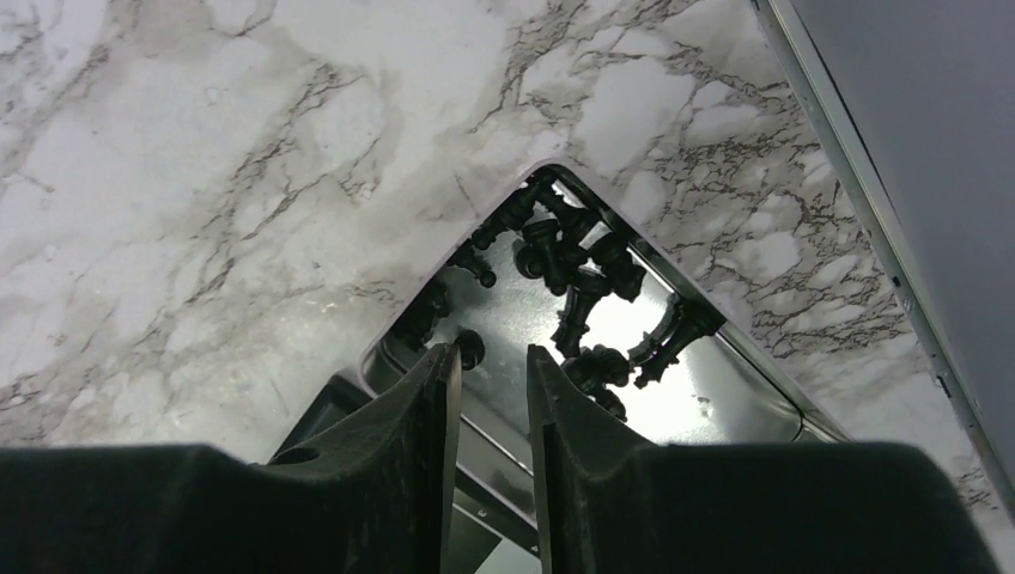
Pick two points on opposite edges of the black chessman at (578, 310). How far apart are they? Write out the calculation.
True size ≈ 3.9 cm
Edges: (559, 349), (597, 273)
Size in the image = √((597 - 559)² + (349 - 273)²) = 85 px
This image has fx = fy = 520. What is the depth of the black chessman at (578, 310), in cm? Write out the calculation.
Depth = focal length · true size / size in the image = 520 · 3.9 / 85 = 23.9 cm
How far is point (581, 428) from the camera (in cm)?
8.5
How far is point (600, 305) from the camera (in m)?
0.246
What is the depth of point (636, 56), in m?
0.230
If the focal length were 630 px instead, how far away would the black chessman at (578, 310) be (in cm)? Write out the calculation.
Depth = focal length · true size / size in the image = 630 · 3.9 / 85 = 28.9 cm
